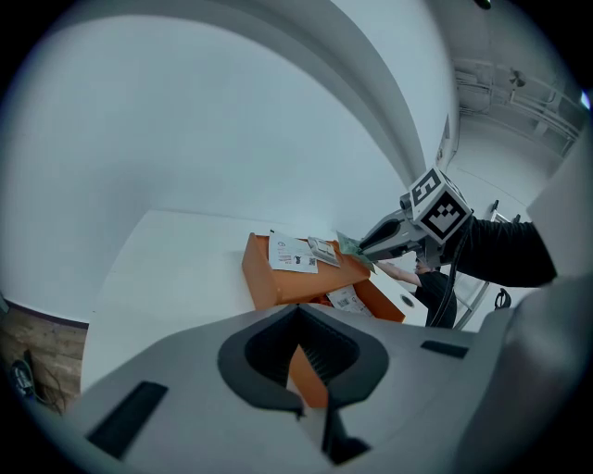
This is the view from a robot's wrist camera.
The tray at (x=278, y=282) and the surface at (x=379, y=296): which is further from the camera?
the surface at (x=379, y=296)

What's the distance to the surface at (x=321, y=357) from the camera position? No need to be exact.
8 cm

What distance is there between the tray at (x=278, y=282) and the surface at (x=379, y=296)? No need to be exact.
24 cm

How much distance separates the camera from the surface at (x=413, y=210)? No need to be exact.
16 cm

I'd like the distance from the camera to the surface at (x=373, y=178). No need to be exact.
77 cm

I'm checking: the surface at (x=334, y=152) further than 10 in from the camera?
yes

